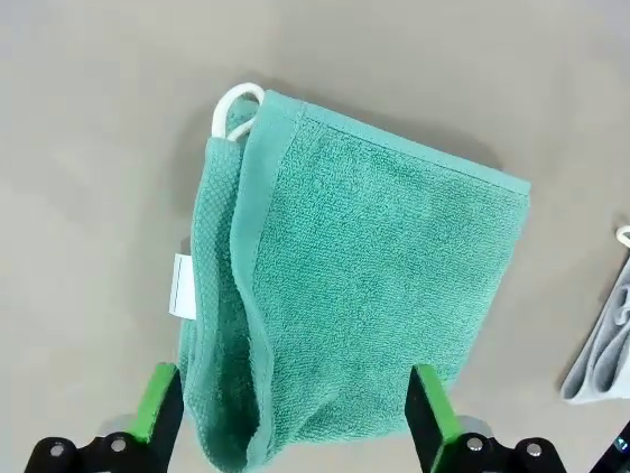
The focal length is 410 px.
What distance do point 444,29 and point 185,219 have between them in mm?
164

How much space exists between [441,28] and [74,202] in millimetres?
207

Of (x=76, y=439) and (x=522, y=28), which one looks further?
(x=76, y=439)

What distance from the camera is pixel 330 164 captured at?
18.2cm

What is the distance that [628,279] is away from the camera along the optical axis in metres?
0.27

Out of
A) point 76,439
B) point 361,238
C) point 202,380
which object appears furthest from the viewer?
point 76,439

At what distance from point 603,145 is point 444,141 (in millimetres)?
133

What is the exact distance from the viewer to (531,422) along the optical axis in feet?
1.08

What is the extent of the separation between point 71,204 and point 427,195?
0.592 feet

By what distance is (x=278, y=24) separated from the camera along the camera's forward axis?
0.558ft

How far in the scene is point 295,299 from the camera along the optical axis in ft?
0.64

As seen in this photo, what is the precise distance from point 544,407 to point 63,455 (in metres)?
0.39

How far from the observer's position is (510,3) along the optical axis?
18.1 cm

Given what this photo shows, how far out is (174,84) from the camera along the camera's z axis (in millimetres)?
172

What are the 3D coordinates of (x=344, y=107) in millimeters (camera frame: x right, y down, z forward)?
(15, -63, 191)

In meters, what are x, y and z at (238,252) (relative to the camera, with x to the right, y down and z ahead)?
(-0.033, 0.007, 0.173)

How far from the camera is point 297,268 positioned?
192 mm

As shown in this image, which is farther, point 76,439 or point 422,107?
point 76,439

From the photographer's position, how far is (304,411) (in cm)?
20.9

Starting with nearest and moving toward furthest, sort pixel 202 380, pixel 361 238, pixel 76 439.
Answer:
pixel 202 380
pixel 361 238
pixel 76 439

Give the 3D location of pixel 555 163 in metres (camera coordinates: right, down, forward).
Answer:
(0.152, -0.047, 0.224)

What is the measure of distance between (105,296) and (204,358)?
76 millimetres
